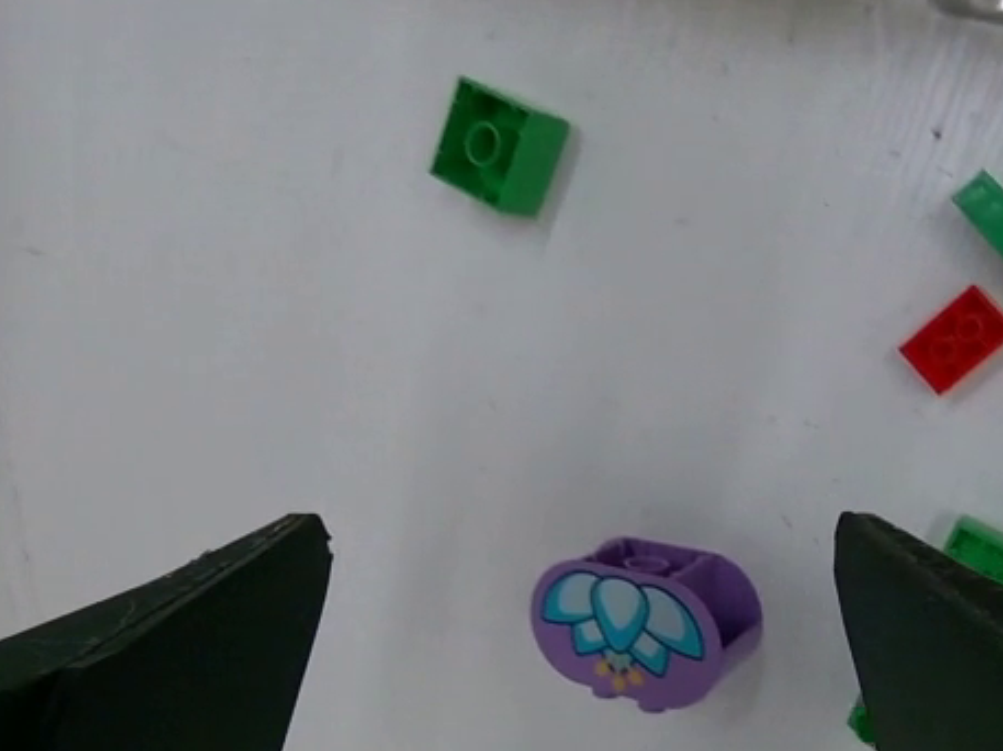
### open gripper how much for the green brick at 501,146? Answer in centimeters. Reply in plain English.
From the image, the width of the green brick at 501,146 is estimated at 3.6 centimeters.

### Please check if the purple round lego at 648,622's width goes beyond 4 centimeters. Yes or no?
Yes.

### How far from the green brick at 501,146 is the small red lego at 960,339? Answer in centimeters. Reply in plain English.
The green brick at 501,146 lies at a distance from the small red lego at 960,339 of about 14.3 centimeters.

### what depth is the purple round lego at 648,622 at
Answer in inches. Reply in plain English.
The purple round lego at 648,622 lies at roughly 9.4 inches from the camera.

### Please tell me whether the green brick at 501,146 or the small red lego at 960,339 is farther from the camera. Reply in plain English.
In this photo, of the green brick at 501,146 and the small red lego at 960,339, the more distant one is the green brick.

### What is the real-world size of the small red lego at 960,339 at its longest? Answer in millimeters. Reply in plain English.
At full length, the small red lego at 960,339 measures close to 24 millimeters.

